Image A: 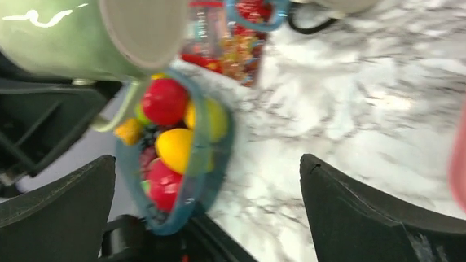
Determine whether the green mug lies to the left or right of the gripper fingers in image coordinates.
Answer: Left.
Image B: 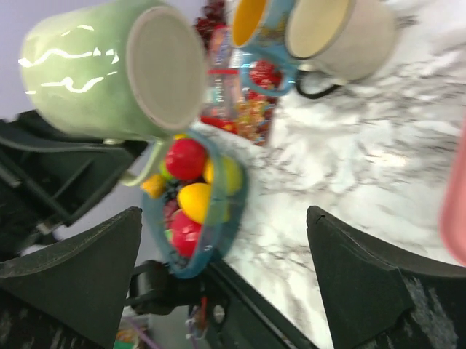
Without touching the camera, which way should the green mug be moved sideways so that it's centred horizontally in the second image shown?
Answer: Right.
